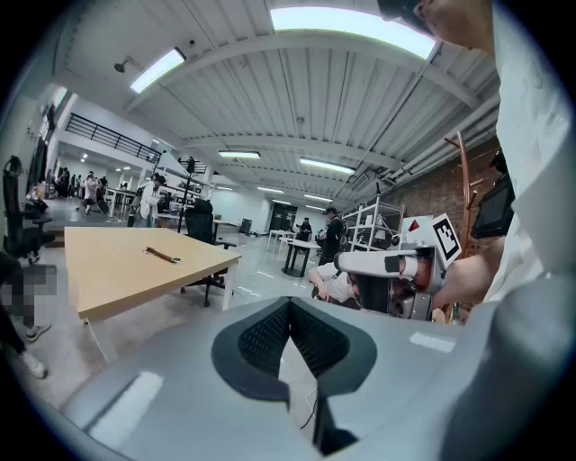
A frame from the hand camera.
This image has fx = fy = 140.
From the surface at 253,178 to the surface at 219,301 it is 4.6 m.
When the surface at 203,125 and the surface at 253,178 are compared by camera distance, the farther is the surface at 253,178.
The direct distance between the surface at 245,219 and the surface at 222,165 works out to 2.4 m.
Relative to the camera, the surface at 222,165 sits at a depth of 4.8 m.
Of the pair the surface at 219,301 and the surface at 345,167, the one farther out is the surface at 345,167.
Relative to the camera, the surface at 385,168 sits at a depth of 2.7 m.
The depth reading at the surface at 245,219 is 5.3 m.
